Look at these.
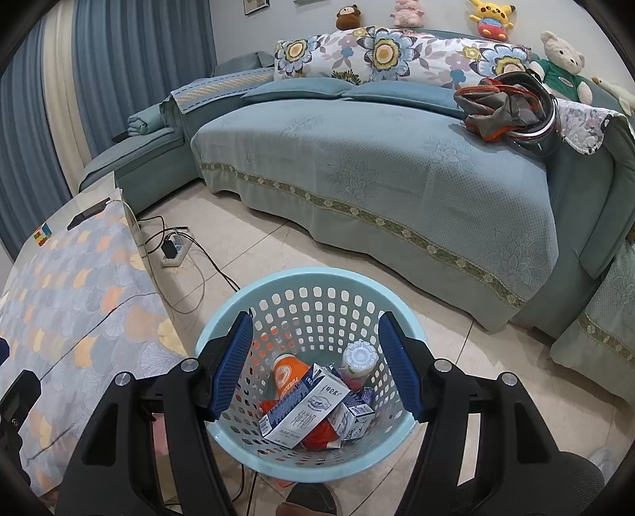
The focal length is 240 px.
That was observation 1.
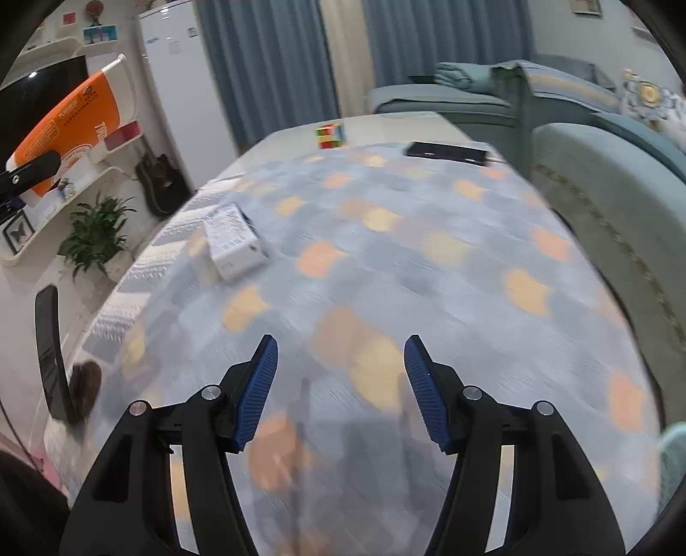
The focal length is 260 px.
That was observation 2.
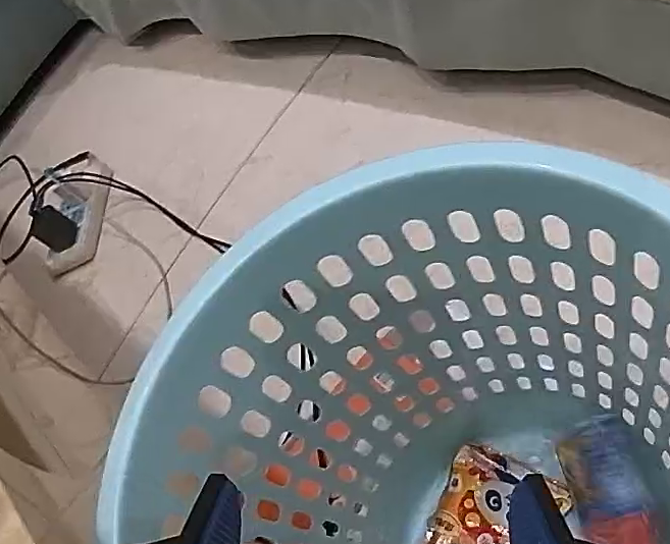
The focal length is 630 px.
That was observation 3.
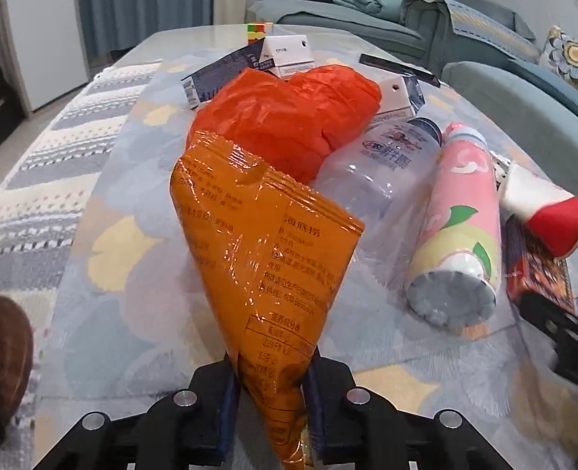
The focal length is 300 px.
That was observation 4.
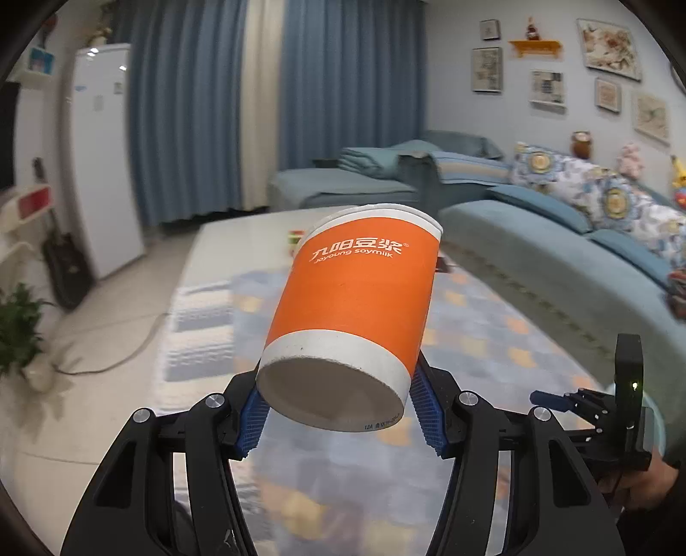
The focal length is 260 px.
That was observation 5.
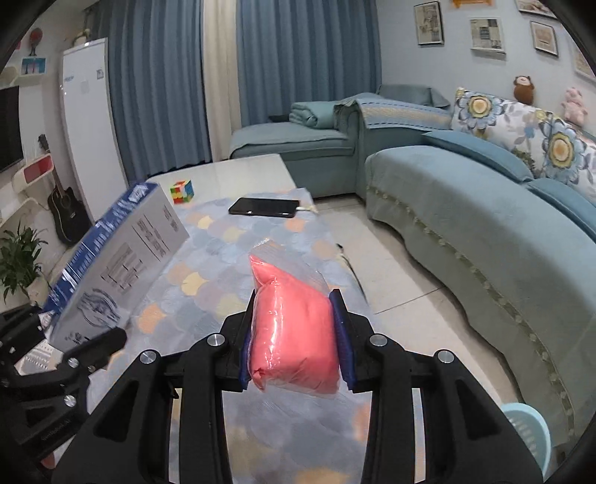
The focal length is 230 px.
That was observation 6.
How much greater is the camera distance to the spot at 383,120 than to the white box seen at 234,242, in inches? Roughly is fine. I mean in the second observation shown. 21 inches
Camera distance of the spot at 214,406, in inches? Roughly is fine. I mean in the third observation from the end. 3 inches
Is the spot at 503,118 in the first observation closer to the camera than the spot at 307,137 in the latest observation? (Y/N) Y
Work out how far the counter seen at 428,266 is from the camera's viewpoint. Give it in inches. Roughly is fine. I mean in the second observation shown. 9 inches
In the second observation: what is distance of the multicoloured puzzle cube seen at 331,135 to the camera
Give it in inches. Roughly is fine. 23 inches
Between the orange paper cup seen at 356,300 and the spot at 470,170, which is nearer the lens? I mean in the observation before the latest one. The orange paper cup seen at 356,300
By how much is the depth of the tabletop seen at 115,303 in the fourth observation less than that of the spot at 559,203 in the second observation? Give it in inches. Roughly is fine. 25 inches
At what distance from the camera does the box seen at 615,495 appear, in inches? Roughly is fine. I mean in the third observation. 13 inches
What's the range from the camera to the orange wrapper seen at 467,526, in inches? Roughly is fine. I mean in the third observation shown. 14 inches
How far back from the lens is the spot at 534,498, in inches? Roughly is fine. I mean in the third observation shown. 4 inches
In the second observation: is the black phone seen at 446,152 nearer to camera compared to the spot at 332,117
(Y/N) Y
